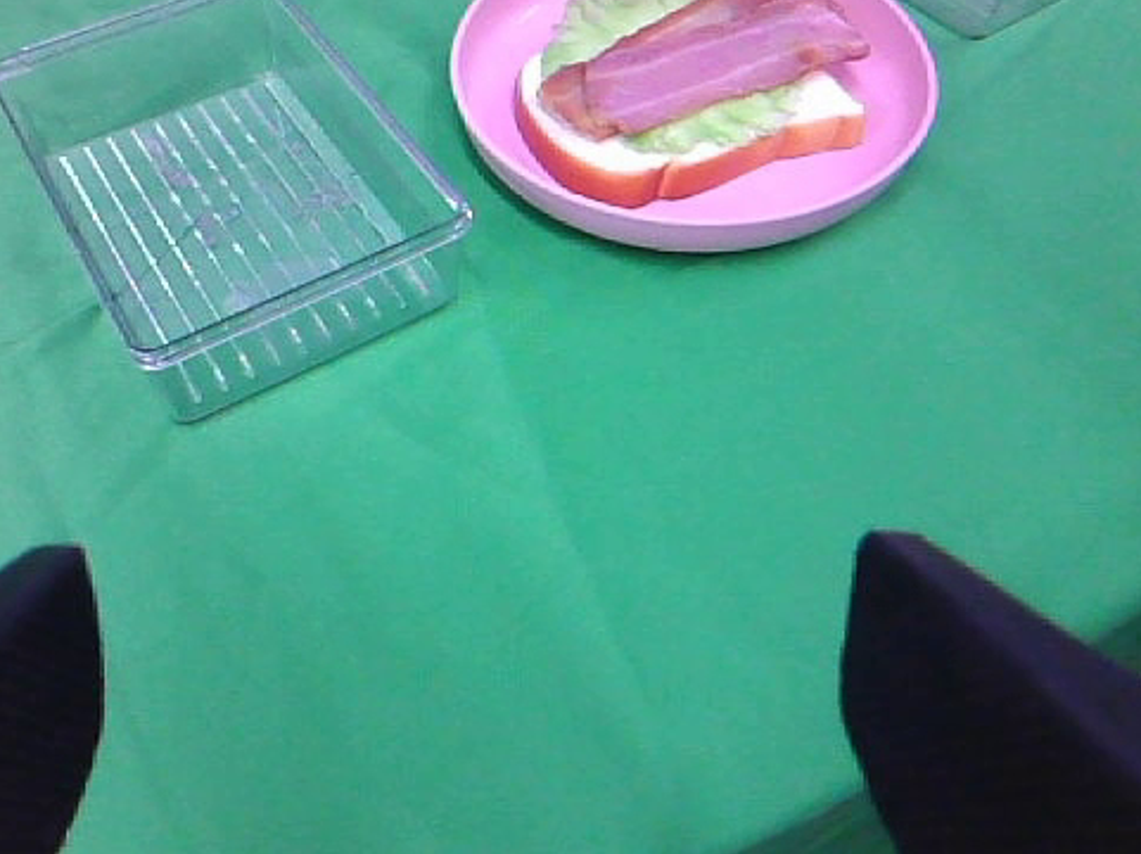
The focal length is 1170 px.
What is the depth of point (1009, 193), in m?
0.502
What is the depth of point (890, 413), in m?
0.430
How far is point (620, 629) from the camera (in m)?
0.379
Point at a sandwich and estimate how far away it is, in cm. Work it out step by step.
Position in the image: (670, 86)
Endpoints: (521, 129), (855, 30)
Size in pixels = √((855 - 521)² + (129 - 30)²) = 348 px
True size ≈ 15.6 cm
Distance from the camera = focal length · true size / size in pixels = 1170 · 15.6 / 348 = 52.4 cm
